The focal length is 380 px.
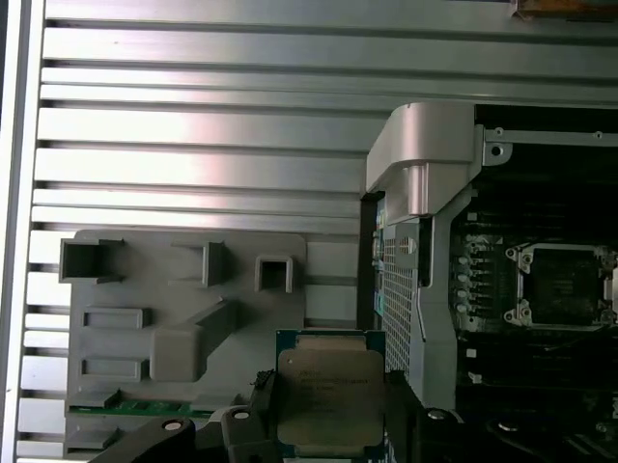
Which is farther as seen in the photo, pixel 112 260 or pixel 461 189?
pixel 112 260

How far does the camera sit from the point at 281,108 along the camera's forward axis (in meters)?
0.364

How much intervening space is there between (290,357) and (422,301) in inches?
3.32

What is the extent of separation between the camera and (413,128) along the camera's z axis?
0.192 m

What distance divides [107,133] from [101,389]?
240mm

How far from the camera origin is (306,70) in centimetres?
36.5

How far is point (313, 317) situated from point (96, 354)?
203 millimetres

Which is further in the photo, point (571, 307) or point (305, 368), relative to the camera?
point (571, 307)

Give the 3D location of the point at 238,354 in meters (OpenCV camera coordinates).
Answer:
(-0.063, 0.109, 0.351)

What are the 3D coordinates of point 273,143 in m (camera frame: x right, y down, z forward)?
(-0.032, -0.087, 0.363)

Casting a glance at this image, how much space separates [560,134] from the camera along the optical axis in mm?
189

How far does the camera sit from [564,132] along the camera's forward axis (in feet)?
0.621

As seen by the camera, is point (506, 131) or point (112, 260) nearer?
point (506, 131)

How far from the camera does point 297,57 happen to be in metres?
0.365

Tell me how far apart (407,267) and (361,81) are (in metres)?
0.229

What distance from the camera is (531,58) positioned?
1.189ft

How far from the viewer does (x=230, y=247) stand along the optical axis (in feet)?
1.166
